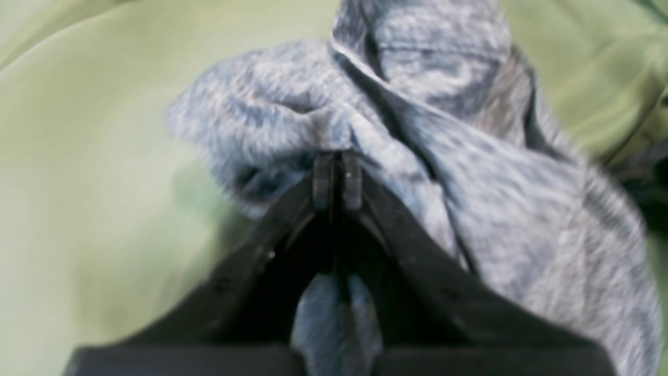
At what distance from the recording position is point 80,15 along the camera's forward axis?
15.3cm

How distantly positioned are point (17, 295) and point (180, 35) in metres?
0.145

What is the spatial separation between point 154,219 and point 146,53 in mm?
93

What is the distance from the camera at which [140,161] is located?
0.137m

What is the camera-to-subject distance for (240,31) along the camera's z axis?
16.5 cm

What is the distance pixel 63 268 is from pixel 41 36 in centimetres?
12.5

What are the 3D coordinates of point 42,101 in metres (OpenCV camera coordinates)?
(-0.149, -0.045, 0.139)

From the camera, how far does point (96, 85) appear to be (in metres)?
0.144

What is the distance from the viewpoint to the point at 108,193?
0.432ft

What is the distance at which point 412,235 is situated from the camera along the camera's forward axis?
74 millimetres

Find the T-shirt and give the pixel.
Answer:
(469, 157)

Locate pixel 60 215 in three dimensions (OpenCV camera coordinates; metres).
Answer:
(-0.126, 0.011, 0.126)

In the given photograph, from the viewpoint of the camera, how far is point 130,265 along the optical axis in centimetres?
12.5

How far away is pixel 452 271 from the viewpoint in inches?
2.47

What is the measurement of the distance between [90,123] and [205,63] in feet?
0.212
